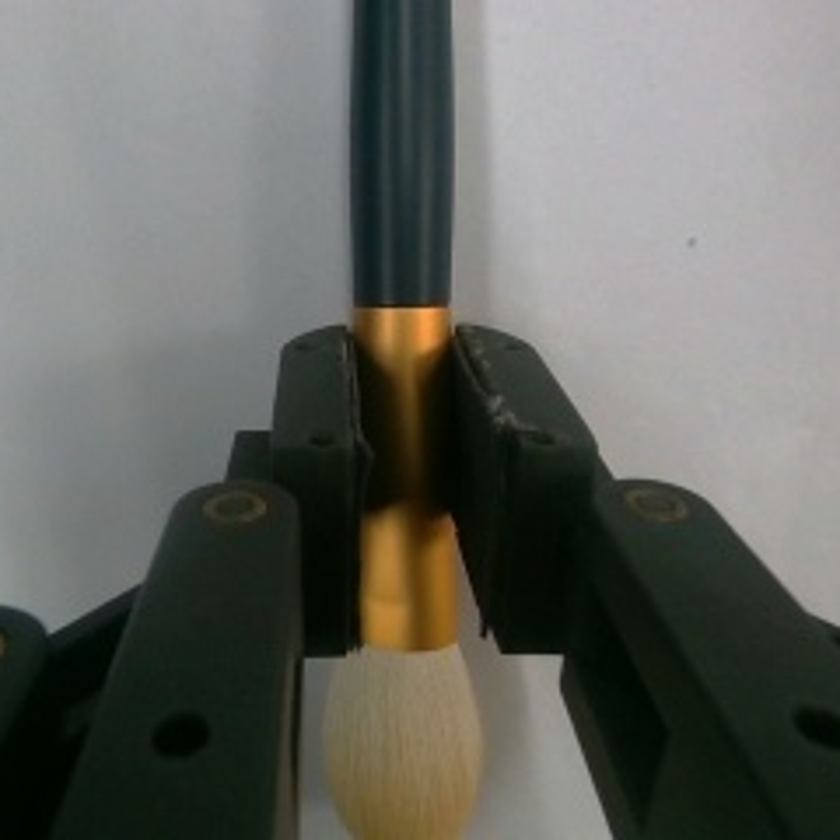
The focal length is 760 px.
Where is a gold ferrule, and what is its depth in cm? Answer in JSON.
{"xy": [407, 554], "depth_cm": 9.1}
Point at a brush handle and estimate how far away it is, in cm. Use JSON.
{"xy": [383, 124], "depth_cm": 8.7}
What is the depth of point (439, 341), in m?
0.090
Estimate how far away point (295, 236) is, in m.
0.105
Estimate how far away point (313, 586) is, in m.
0.076
